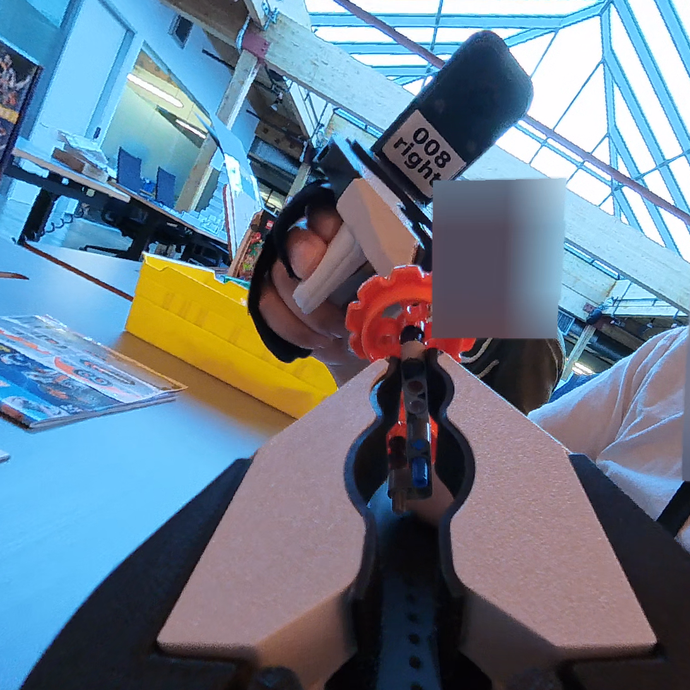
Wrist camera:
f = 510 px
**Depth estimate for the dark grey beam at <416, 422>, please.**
0.132 metres

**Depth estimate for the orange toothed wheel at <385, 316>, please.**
0.149 metres

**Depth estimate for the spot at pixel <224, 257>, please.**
5.180 metres

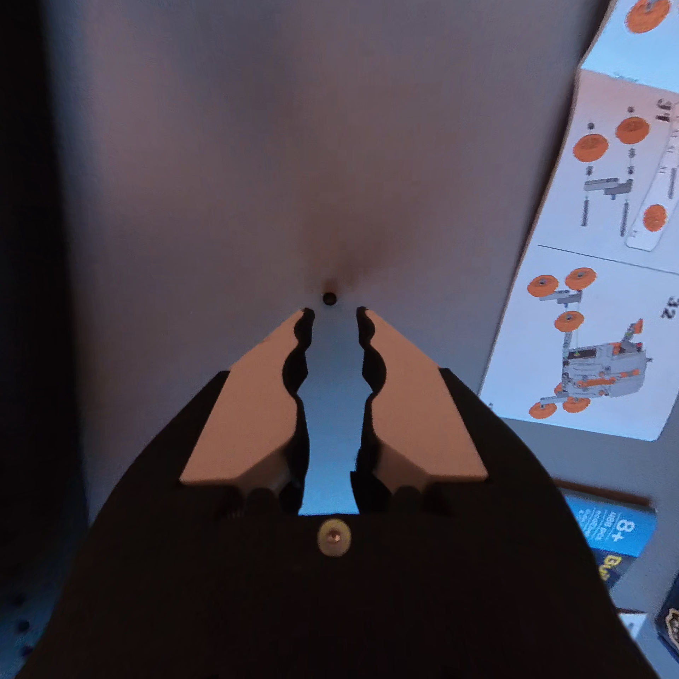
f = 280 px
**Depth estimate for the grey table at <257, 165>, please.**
0.144 metres

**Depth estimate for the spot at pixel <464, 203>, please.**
0.152 metres

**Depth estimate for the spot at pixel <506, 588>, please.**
0.044 metres

